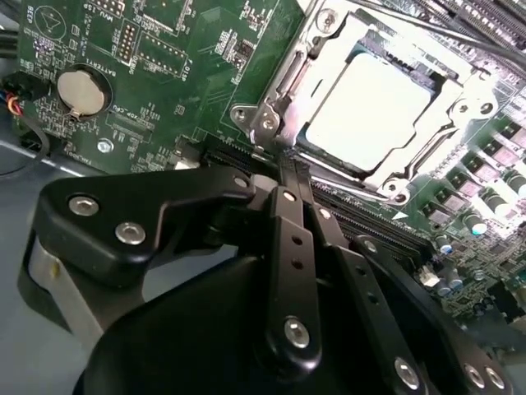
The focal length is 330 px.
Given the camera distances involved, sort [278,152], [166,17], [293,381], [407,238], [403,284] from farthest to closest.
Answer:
1. [407,238]
2. [278,152]
3. [166,17]
4. [403,284]
5. [293,381]

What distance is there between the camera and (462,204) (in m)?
0.17

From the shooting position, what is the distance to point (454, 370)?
76 millimetres

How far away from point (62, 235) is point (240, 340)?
43 mm

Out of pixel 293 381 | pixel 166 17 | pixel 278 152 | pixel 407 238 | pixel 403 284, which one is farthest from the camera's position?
pixel 407 238

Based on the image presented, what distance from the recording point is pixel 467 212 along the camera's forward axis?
0.575 ft

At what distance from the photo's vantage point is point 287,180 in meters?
0.13

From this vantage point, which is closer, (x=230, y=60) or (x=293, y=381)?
(x=293, y=381)

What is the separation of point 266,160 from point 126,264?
0.10 meters

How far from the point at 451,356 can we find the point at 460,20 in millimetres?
118

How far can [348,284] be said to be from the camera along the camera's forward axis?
0.09 m

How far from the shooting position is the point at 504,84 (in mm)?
136

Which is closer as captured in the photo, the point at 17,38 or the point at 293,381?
the point at 293,381

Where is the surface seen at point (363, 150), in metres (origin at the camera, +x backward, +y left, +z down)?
(-0.149, -0.047, -0.021)

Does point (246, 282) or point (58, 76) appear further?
point (58, 76)

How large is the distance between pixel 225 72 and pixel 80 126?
0.252 feet

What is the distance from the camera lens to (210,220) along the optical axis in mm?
106

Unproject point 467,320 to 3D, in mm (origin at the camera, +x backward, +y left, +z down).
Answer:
(-227, -145, 87)

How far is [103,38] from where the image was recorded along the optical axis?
0.13m

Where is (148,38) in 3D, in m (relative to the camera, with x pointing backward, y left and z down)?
(-0.133, 0.046, -0.064)

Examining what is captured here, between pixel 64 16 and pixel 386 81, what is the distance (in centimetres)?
13.2

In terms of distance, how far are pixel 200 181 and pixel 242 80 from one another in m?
0.06

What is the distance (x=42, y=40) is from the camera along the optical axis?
0.14 meters
